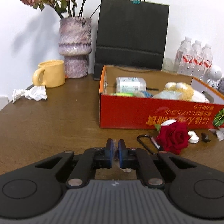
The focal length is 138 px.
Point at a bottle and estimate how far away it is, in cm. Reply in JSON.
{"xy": [131, 83], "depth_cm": 37.1}
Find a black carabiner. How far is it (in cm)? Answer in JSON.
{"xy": [146, 143], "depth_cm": 23.1}
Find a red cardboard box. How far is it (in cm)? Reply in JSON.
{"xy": [164, 112], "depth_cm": 24.1}
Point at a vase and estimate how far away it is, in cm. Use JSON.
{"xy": [75, 46], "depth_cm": 43.9}
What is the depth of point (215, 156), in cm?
19.9
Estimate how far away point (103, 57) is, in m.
0.472
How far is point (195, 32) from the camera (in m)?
0.507
